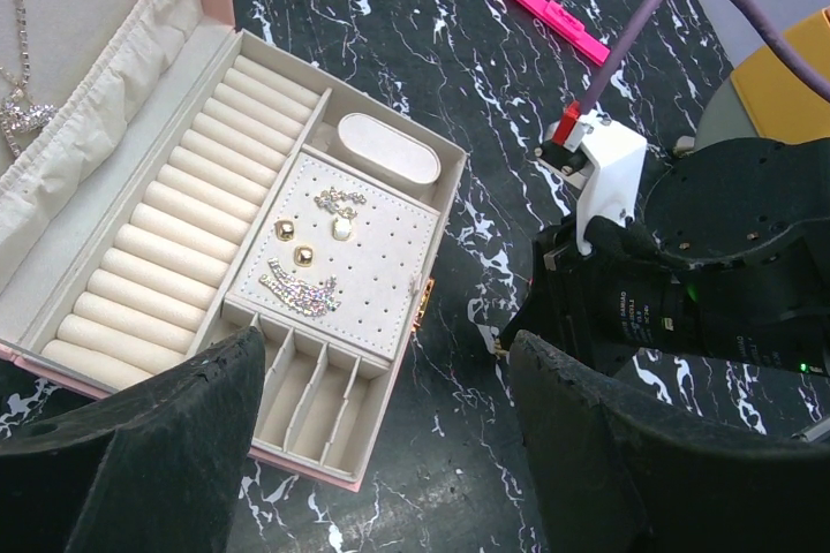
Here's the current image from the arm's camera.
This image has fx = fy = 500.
[INFO] the gold stud near (302,252) forward distance from tips along the approach axis: 0.111 metres
[INFO] the gold stud near (302,252) left/right from fingers: Left 0.049 metres
